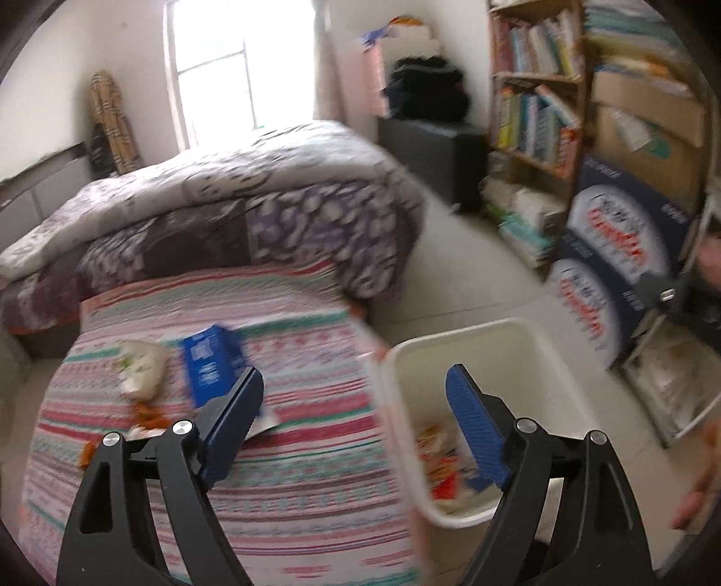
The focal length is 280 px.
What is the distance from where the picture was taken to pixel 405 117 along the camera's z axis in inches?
54.29

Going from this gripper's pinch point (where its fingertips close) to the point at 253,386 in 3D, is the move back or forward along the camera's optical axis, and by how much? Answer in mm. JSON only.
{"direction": "back", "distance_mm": 27}

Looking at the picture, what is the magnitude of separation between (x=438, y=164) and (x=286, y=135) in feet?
2.32

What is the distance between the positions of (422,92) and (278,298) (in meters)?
1.57

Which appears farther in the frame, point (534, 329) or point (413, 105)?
point (413, 105)

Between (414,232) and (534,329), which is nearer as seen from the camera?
(534,329)

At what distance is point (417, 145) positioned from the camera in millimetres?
1328

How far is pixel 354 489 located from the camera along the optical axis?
20.2cm

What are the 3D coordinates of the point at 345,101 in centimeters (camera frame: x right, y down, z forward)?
(-8.3, -166.6, 191.8)

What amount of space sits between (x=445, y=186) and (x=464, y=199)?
4.19 inches

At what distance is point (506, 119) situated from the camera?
77.7 cm

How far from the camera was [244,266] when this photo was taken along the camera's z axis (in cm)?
48.9

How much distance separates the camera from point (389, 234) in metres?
0.51

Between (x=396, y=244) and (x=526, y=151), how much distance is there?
28.78 inches

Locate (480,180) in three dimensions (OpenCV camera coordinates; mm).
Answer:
(543, -509, 1041)

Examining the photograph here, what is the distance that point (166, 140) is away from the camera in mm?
1829

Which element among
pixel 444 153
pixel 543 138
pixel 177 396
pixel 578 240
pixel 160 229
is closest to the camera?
pixel 177 396

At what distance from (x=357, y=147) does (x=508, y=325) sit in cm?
53.1

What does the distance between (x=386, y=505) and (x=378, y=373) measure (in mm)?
145

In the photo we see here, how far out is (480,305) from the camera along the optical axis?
0.74 m

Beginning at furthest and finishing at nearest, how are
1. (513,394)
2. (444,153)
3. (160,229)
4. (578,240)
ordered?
(444,153) → (578,240) → (160,229) → (513,394)

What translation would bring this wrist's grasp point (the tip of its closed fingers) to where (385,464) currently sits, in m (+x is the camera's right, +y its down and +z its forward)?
(0.027, 0.115, 0.088)

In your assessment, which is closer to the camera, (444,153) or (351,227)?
(351,227)

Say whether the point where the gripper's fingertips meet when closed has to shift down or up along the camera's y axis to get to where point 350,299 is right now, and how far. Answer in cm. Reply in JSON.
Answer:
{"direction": "up", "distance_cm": 3.2}

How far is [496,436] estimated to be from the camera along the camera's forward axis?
0.223 feet

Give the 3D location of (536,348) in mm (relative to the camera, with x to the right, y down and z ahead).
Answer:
(245, 67, 314)

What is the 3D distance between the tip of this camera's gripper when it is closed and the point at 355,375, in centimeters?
17.3
